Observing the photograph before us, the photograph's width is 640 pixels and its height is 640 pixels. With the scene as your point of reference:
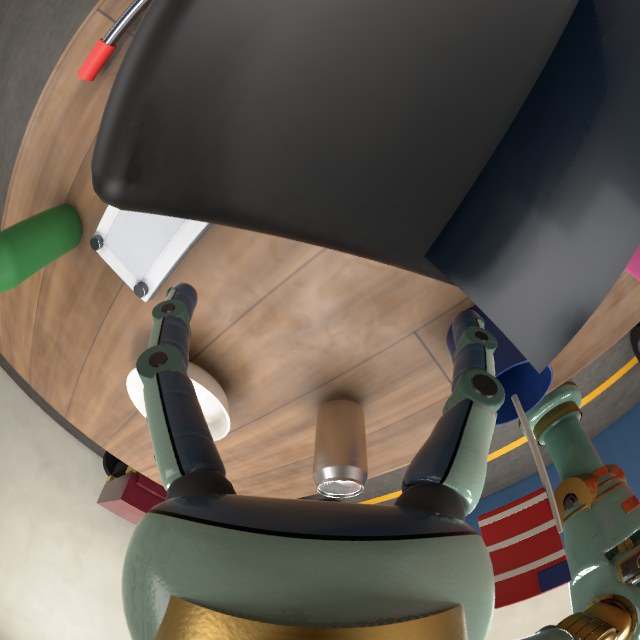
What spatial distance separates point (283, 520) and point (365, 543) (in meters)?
0.010

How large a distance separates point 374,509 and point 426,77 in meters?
0.059

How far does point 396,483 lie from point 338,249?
285.3cm

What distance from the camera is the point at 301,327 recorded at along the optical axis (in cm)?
30.0

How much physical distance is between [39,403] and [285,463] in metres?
4.068

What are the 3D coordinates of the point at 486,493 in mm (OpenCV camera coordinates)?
(2057, 2144, 2634)

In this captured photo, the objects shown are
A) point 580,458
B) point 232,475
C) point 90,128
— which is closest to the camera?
point 90,128

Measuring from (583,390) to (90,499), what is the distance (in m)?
5.493

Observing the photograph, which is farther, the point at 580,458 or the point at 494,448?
the point at 494,448

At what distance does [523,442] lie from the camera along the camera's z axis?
196.6 cm

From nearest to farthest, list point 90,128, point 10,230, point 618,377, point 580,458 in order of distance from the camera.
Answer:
point 10,230 < point 90,128 < point 580,458 < point 618,377

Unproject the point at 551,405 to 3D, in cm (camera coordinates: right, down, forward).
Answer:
(47.0, 17.4, 42.5)

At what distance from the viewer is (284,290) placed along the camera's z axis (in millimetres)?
277

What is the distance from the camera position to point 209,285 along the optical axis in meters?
0.277

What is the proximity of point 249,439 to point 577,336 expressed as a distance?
0.532 metres

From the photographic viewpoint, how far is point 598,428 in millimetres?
1981

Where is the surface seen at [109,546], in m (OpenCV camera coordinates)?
(-2.681, 2.885, 2.069)

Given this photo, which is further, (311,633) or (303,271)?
(303,271)

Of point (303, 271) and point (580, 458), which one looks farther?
point (580, 458)

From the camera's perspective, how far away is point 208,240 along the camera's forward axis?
9.86 inches

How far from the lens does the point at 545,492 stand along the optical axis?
0.131 m

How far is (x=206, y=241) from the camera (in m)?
0.251

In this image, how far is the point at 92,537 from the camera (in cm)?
197.0
